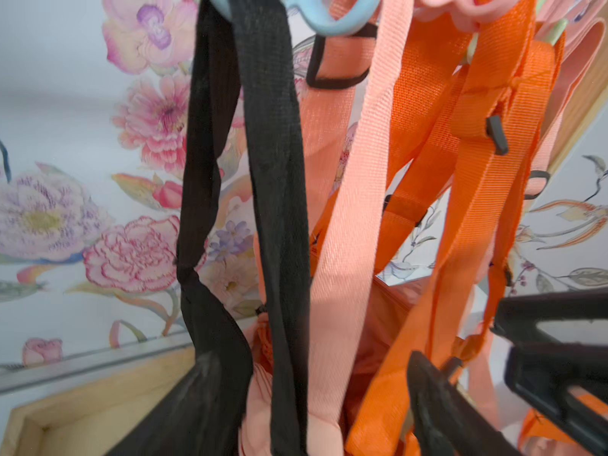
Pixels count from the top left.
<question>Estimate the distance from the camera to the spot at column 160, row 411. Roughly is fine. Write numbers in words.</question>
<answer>Seven centimetres</answer>
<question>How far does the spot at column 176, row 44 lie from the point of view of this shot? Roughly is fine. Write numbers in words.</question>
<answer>Twenty-five centimetres</answer>
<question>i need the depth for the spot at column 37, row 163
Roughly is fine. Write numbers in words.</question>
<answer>Twenty-eight centimetres</answer>
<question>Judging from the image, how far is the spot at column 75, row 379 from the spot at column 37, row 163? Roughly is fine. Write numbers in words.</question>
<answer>Thirty-one centimetres</answer>
